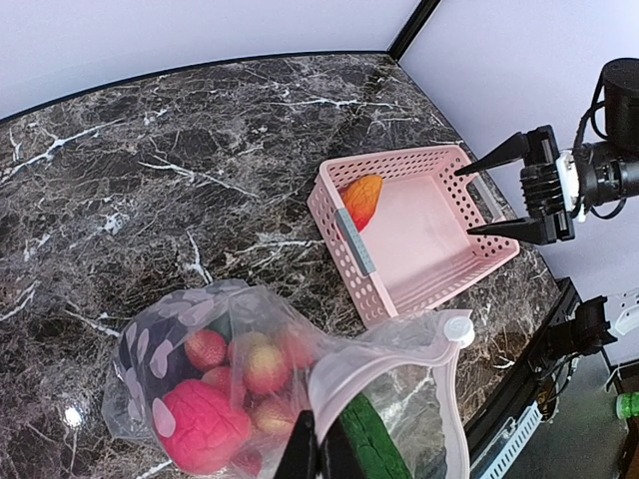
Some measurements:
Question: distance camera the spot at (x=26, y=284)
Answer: 11.6 in

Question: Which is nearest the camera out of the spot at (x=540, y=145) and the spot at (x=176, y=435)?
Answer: The spot at (x=176, y=435)

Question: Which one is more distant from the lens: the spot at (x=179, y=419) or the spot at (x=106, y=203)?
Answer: The spot at (x=106, y=203)

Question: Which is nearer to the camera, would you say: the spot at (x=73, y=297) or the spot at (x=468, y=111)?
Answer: The spot at (x=73, y=297)

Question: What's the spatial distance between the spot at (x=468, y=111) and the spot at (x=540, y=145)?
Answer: 22.6 in

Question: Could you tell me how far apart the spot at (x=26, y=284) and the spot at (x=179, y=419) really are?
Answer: 10.3 in

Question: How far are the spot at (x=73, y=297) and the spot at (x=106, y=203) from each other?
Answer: 4.9 in

